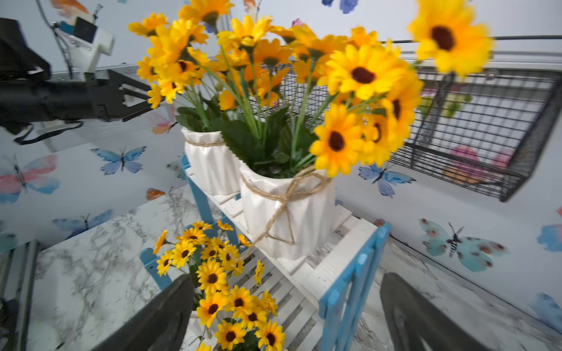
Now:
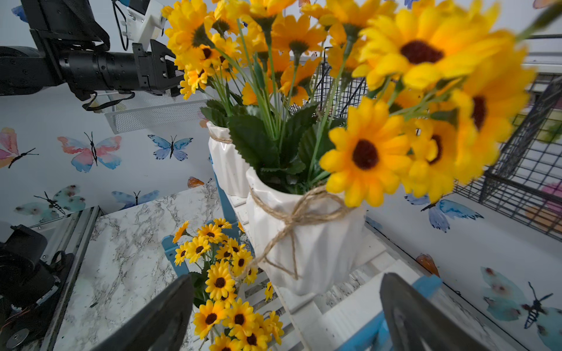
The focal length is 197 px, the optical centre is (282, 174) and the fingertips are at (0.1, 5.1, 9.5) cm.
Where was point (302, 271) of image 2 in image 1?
[296, 238]
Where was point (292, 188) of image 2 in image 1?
[278, 176]
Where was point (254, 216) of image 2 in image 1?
[252, 202]
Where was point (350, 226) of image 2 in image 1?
[328, 196]
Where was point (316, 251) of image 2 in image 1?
[306, 220]
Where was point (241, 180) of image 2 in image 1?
[224, 178]
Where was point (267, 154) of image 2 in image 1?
[253, 151]
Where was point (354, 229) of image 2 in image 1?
[330, 199]
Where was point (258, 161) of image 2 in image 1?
[247, 157]
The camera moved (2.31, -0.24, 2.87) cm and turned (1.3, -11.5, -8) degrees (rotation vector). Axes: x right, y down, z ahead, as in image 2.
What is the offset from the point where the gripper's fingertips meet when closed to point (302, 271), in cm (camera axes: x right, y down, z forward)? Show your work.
Same point in image 1: (296, 238)
Lens distortion: small
Corrected for the turn = (296, 238) rotated by (-1.3, 11.5, 8) degrees = (327, 249)
Shift in x = 327 − 302 = 25 px
Pixels from centre = 327 − 282 = 45 px
Depth = (focal length × move right − pixels from centre × move ahead) ÷ shift = (197 × 2.31 − 45 × 2.87) ÷ 25 = (455.07 − 129.15) ÷ 25 = 325.92 ÷ 25 = 13.0 cm
Right of the camera ≈ 1.3 cm
Down from the camera ≈ 6.0 cm
Offset = (right, down, depth) − fingertips = (1.3, 6.0, 13.0) − (0.1, 5.1, 9.5) = (1.2, 0.9, 3.5) cm
Between the fingers? no
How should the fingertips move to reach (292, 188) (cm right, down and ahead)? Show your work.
Same point in image 1: (278, 176)
Lens distortion: small
Corrected for the turn = (278, 176) rotated by (-1.3, 11.5, 8) degrees = (317, 183)
Shift in x = 317 − 292 = 25 px
Pixels from centre = 317 − 282 = 35 px
Depth = (focal length × move right − pixels from centre × move ahead) ÷ shift = (197 × 2.31 − 35 × 2.87) ÷ 25 = (455.07 − 100.45) ÷ 25 = 354.62 ÷ 25 = 14.2 cm
Right of the camera = (x − centre x) × depth ÷ focal length = (292 − 282) × 14.2 ÷ 197 = 0.7 cm
Down from the camera = (y − centre y) × depth ÷ focal length = (188 − 174) × 14.2 ÷ 197 = 1.0 cm
Offset = (right, down, depth) − fingertips = (0.7, 1.0, 14.2) − (0.1, 5.1, 9.5) = (0.6, -4.1, 4.7) cm
Between the fingers? no
